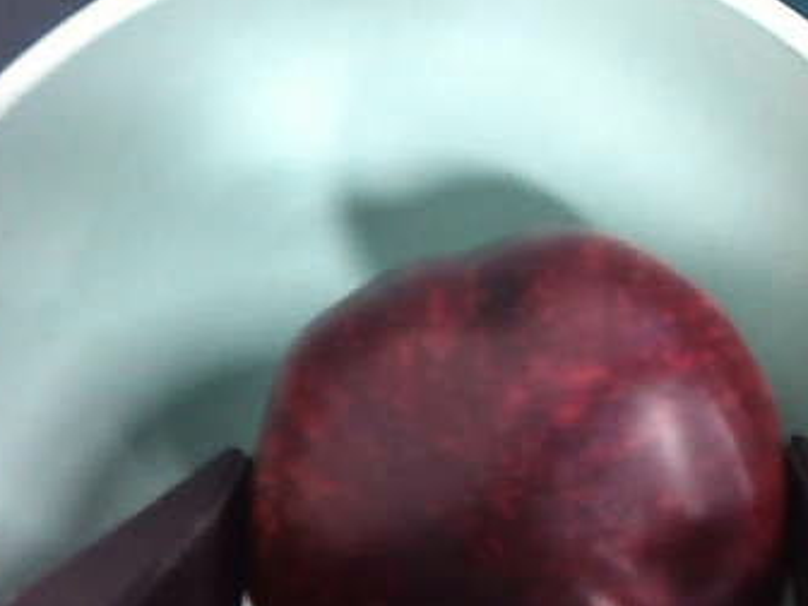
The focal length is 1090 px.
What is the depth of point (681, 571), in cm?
9.4
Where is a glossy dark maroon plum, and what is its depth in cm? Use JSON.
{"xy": [520, 498], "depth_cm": 9.4}
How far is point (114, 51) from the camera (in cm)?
12.3
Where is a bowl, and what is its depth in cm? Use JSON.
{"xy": [328, 97], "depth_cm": 14.5}
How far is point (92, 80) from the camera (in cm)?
12.3
